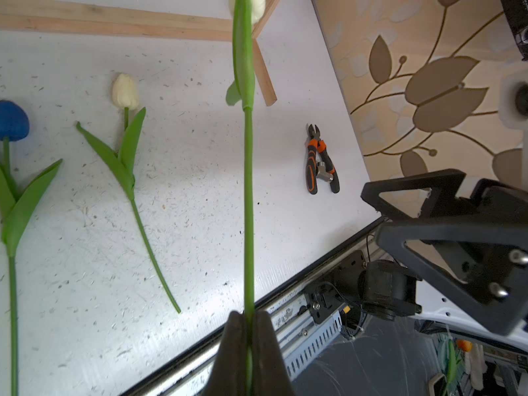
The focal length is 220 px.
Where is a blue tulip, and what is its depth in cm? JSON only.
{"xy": [4, 118], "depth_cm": 24.0}
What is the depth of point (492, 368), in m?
0.835
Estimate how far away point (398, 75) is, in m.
0.575
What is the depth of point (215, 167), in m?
0.386
